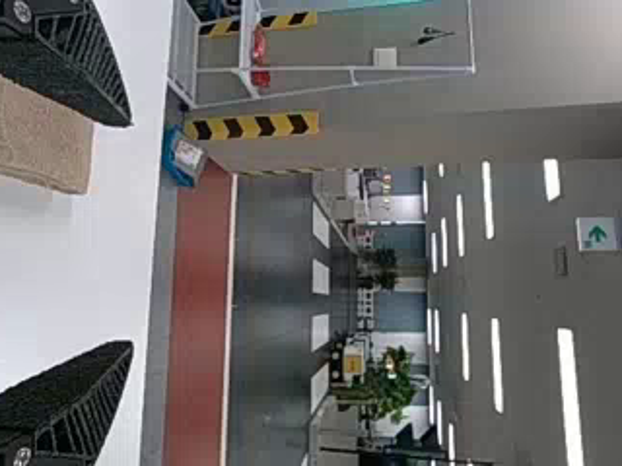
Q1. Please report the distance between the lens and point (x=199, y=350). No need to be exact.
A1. 263 centimeters, roughly.

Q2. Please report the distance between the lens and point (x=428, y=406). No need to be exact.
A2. 1188 centimeters, roughly.

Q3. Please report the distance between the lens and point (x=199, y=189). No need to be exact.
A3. 267 centimeters, roughly.

